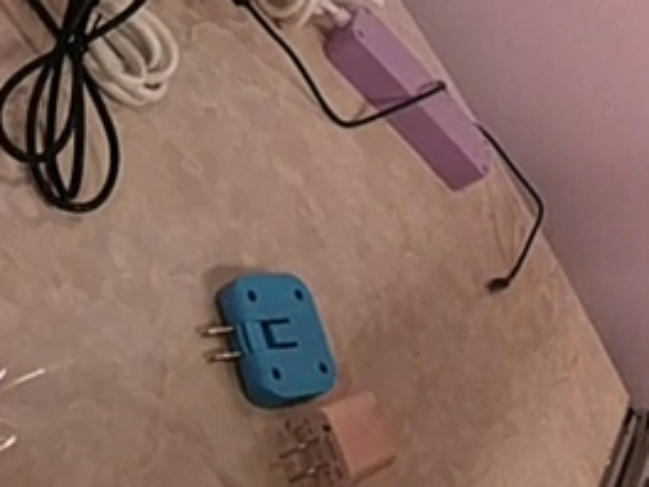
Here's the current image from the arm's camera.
Operator: Can you see whether pixel <551, 173> or pixel <247, 50> is farther from the camera? Use a full sentence.
Robot: Depth comparison of pixel <551, 173> and pixel <247, 50>: the farther is pixel <551, 173>.
Operator: From where this photo was taken, how far away is pixel <561, 414>? Use a full sentence.
Robot: The depth at pixel <561, 414> is 26.0 in.
Operator: what depth is pixel <497, 333> at
Use a full sentence.
Robot: The z-distance from the camera to pixel <497, 333> is 25.0 in.
Operator: is pixel <215, 244> closer than 8.6 in to the camera
Robot: No.
Operator: How far is pixel <50, 166> from me, looking through this camera? Use a full sentence.
Robot: Pixel <50, 166> appears at a camera distance of 14.6 in.
Operator: Work out how far pixel <72, 439> is from the camera's viewpoint. Use a full sentence.
Robot: The distance between the lens and pixel <72, 439> is 12.8 in.
